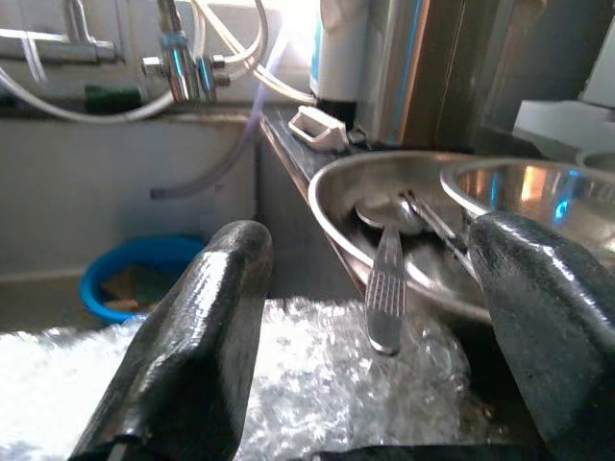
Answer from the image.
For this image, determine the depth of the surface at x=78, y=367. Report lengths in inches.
4.3
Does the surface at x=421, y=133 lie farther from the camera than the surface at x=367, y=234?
Yes
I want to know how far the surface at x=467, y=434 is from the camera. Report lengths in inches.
3.8
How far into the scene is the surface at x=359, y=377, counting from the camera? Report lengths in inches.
4.2
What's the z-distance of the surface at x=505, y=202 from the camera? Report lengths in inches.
8.1
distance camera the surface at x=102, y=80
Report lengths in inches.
18.2
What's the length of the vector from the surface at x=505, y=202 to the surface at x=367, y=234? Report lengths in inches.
3.0
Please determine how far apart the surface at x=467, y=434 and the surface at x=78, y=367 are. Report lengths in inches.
4.2
